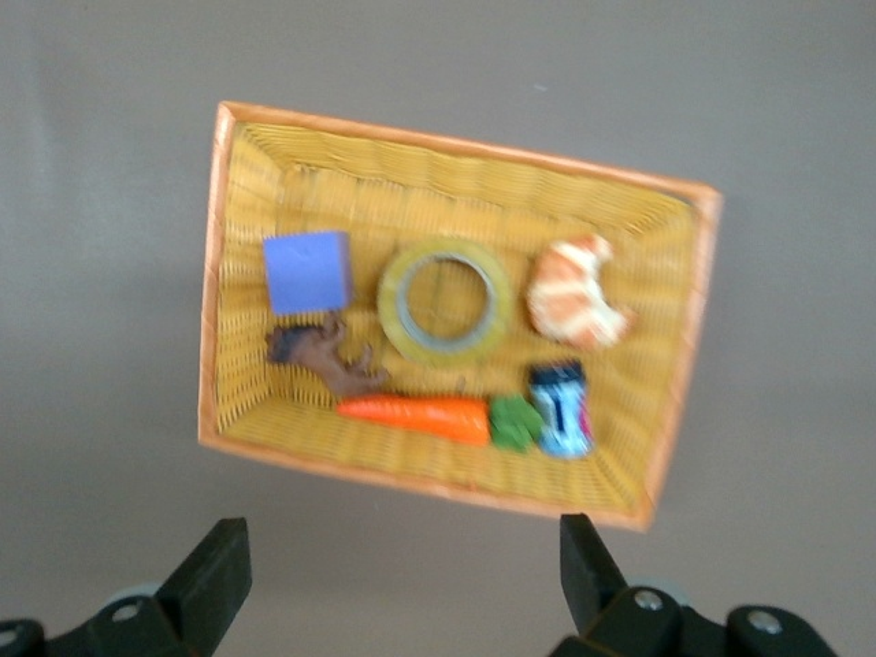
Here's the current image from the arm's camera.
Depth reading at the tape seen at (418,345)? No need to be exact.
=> It's about 452 millimeters away.
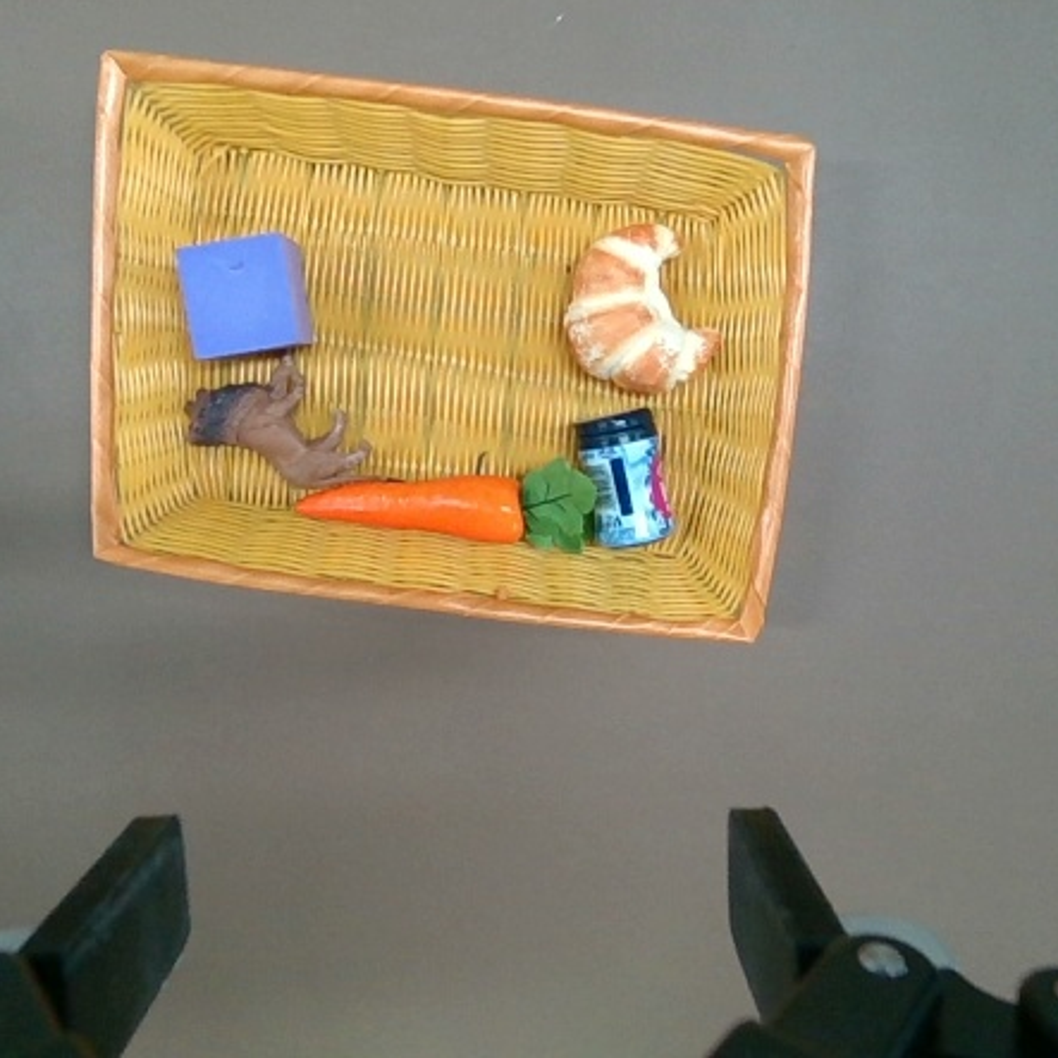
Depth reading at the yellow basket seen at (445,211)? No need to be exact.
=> It's about 556 millimeters away.
